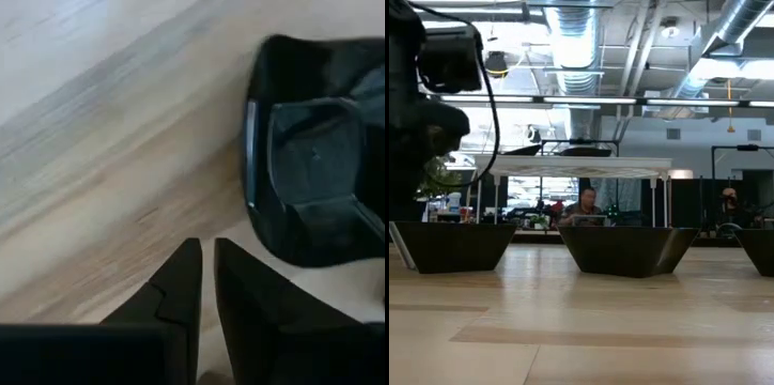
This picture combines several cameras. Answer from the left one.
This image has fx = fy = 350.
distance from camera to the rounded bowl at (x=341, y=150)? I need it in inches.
6 in
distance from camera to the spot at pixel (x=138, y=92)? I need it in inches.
5 in
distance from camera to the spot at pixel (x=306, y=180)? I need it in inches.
6 in
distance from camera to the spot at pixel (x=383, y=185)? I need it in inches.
6 in
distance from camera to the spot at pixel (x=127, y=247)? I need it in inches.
6 in
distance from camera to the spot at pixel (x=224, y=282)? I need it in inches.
4 in
